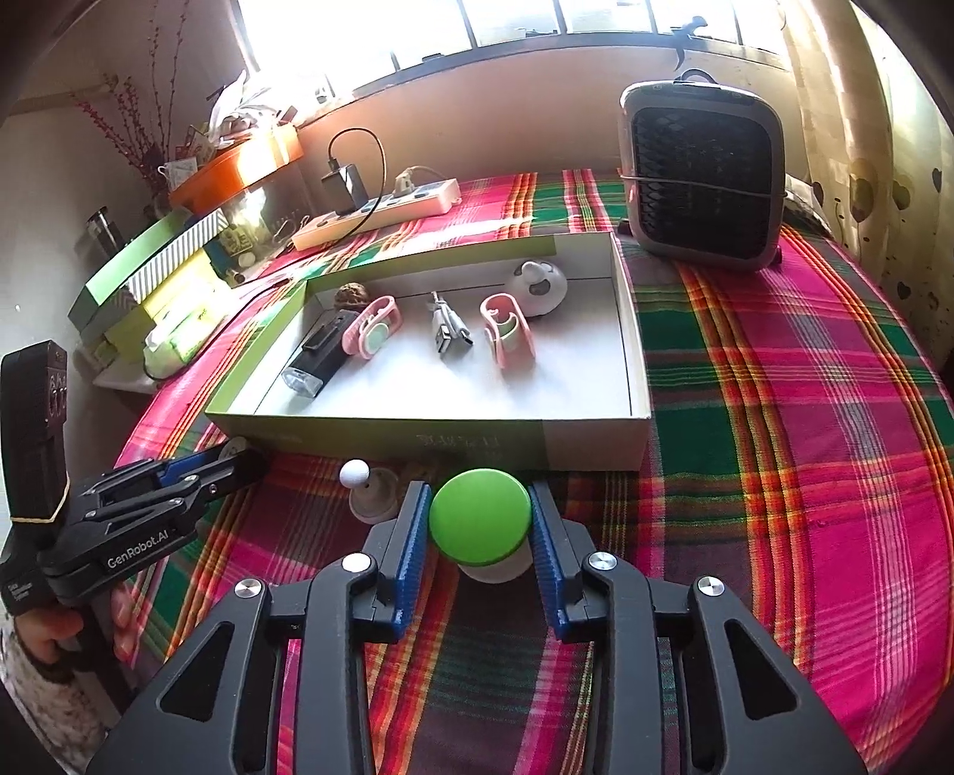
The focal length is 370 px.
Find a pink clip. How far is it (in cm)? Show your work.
Position in the image: (379, 321)
Endpoints: (348, 354), (395, 304)
Span in pixels = sqrt((395 - 348)^2 + (354 - 304)^2) = 69 px
Actual span: about 4.6 cm
Distance = focal length * actual span / span in pixels = 370 * 4.6 / 69 = 24.7 cm
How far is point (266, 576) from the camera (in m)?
0.14
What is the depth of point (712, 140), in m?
0.14
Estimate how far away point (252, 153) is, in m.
0.41
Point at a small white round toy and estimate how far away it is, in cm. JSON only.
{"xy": [538, 284], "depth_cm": 20.5}
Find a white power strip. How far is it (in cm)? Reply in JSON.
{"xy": [435, 197], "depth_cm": 38.6}
